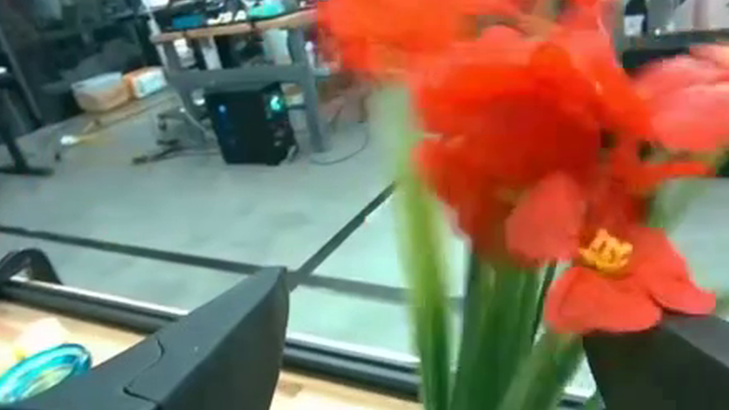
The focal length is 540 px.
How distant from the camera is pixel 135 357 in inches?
2.72

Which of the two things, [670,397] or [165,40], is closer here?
[670,397]

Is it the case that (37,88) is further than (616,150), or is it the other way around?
(37,88)

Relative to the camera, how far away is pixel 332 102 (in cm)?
381.6

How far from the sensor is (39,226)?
3277 millimetres

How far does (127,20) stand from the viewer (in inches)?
221.19

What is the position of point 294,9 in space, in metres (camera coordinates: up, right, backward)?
(1.233, -0.433, -3.426)

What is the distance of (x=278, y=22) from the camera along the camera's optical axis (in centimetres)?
326.9

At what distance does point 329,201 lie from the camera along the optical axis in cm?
279.0

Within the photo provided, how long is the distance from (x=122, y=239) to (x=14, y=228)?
95.2cm

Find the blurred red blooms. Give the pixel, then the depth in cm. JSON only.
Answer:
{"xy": [563, 92], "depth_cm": 7.9}

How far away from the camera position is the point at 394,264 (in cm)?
214.5

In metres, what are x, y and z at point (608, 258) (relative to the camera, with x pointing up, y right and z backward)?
(-0.008, 0.037, -0.079)

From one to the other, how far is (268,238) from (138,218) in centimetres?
97.3

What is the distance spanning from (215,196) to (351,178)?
0.800 meters

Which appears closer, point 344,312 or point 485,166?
point 485,166

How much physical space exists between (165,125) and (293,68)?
179.6 cm

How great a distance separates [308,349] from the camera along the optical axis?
437mm
